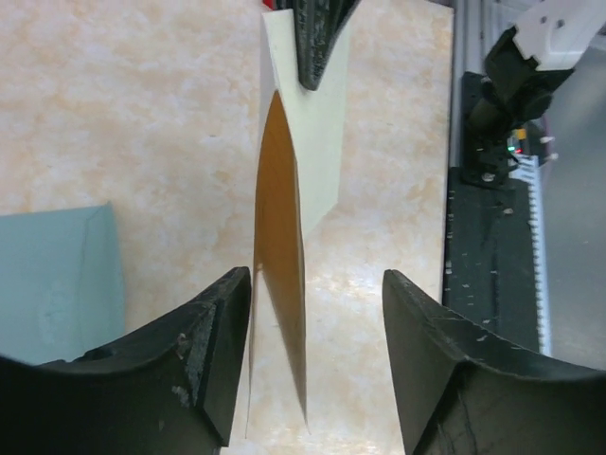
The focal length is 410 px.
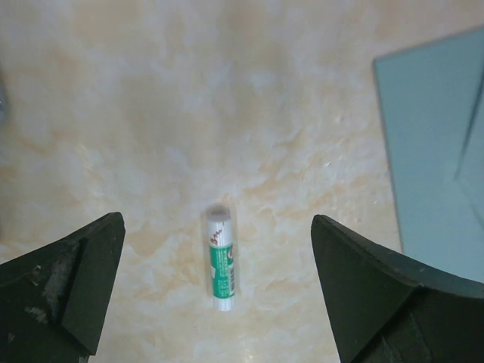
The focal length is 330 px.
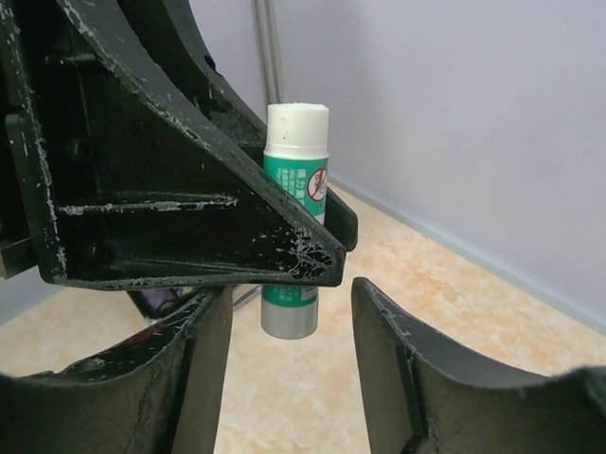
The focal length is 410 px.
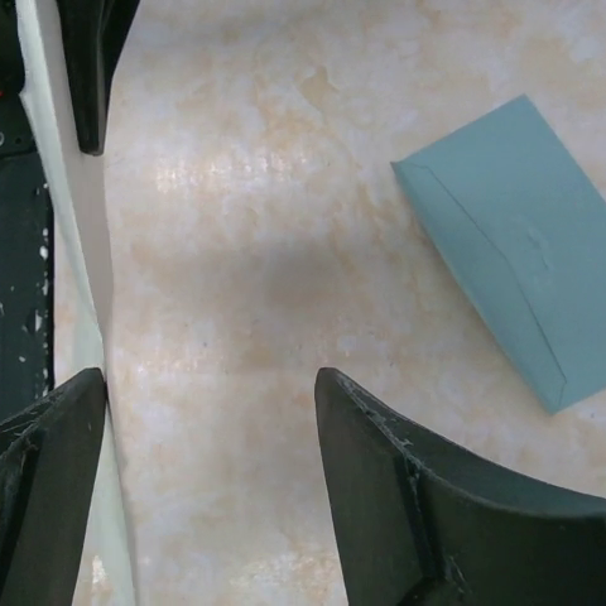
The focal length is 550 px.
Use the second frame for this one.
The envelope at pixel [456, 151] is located 23.6 centimeters from the end effector's fingertips.
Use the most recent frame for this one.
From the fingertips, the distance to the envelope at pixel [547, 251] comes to 35.6 centimeters.
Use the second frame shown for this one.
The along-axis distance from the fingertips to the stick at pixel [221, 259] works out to 4.2 centimeters.
